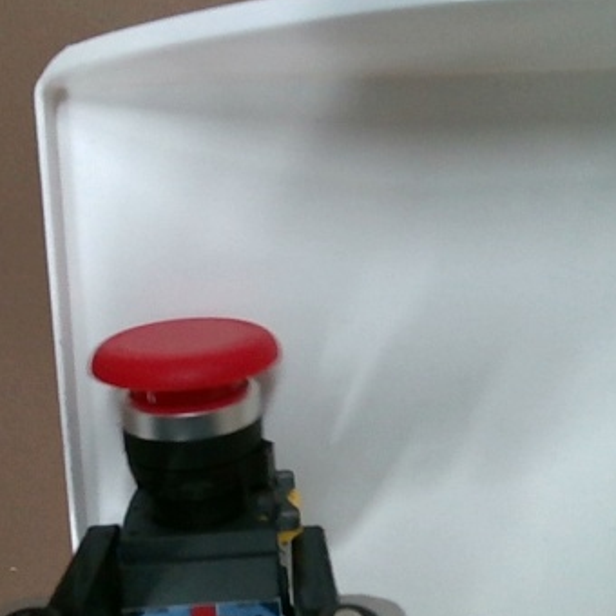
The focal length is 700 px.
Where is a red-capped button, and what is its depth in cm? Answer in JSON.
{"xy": [176, 363], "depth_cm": 13.3}
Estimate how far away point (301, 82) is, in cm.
14.5
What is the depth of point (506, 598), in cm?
18.9
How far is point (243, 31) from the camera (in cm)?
11.0
